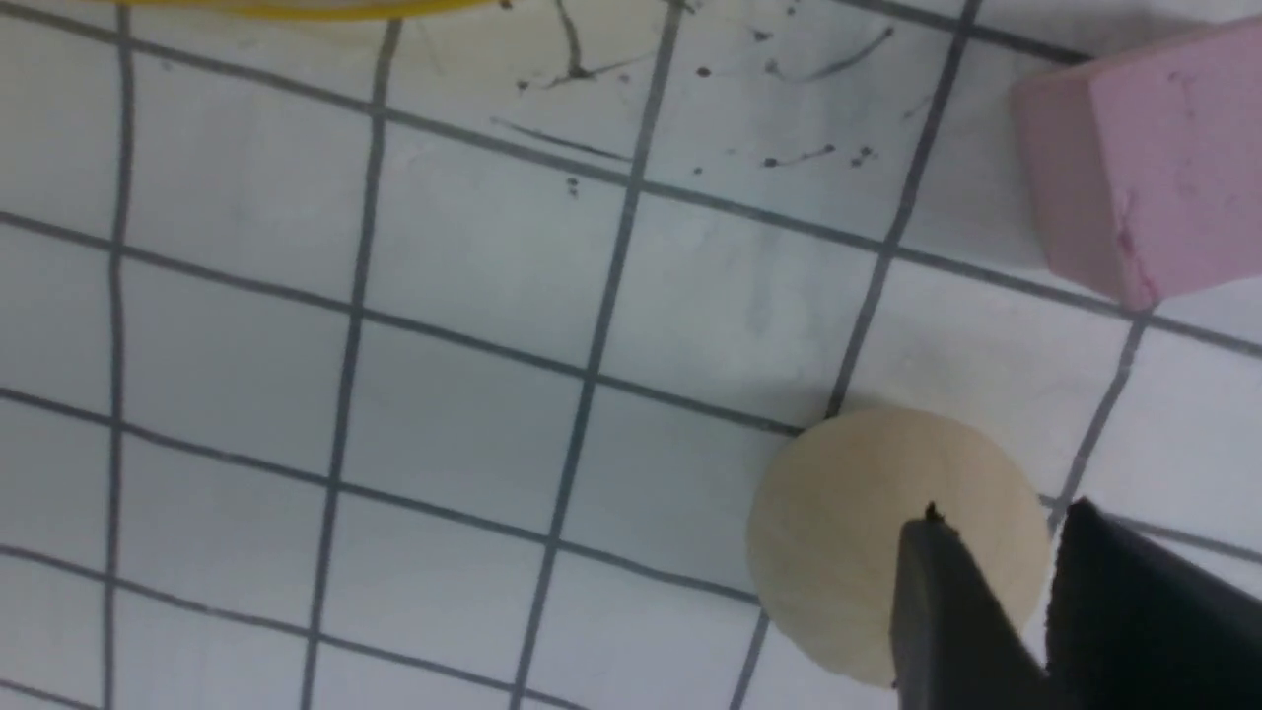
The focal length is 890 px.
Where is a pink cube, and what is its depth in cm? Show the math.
Location: (1137, 121)
Edge pixels: (1132, 51), (1191, 291)
Apparent size = √((1191 - 1132)² + (291 - 51)²) = 247 px
True size ≈ 3.4 cm
Distance = focal length × true size / apparent size = 890 × 3.4 / 247 = 12.3 cm
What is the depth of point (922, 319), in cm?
16.9
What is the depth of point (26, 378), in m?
0.20
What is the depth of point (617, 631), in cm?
19.9
